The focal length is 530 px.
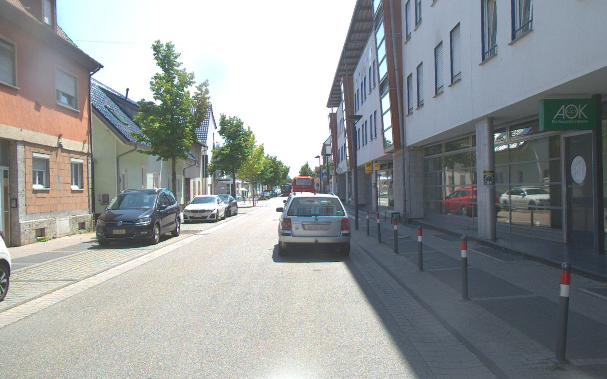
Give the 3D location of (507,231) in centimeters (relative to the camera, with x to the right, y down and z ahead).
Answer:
(538, 106, 1386)

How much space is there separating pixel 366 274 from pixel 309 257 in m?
2.69

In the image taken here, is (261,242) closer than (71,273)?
No

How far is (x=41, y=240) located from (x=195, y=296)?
12.7 meters

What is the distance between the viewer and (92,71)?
23.1 meters

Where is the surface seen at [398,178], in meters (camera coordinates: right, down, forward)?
(4.29, -0.48, 23.69)

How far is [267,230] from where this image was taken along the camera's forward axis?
67.6 ft

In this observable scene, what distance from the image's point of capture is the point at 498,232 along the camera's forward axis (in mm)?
12850

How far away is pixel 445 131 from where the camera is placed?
16.6m

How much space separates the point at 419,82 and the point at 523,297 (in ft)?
43.4

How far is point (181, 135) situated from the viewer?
21.7 meters

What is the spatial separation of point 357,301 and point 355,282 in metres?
1.33

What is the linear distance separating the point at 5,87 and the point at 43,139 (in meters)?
2.75

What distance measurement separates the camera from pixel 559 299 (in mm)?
6773

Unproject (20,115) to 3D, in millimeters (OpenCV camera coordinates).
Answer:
(-9138, -2281, 17145)

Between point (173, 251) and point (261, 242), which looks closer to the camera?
point (173, 251)

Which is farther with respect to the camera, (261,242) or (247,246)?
(261,242)

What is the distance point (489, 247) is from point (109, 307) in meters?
8.35

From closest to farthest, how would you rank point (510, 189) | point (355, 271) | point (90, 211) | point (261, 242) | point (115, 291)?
point (115, 291) < point (355, 271) < point (510, 189) < point (261, 242) < point (90, 211)

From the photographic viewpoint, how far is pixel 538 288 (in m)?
7.53

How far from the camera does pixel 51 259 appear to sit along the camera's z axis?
1370 centimetres

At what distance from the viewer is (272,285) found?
8.56 m

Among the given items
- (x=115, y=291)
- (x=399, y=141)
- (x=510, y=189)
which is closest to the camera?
(x=115, y=291)
